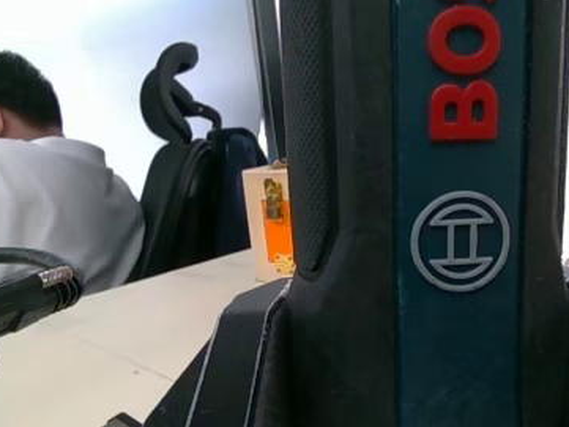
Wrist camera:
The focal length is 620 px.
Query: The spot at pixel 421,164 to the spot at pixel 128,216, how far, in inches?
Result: around 43.3 in
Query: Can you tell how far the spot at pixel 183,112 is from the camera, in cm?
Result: around 114.0 cm
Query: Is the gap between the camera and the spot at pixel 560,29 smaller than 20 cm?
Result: yes
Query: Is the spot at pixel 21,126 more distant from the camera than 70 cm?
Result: yes
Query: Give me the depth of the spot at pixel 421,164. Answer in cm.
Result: around 6.5 cm
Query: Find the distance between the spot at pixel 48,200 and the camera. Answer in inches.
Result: around 41.3 in
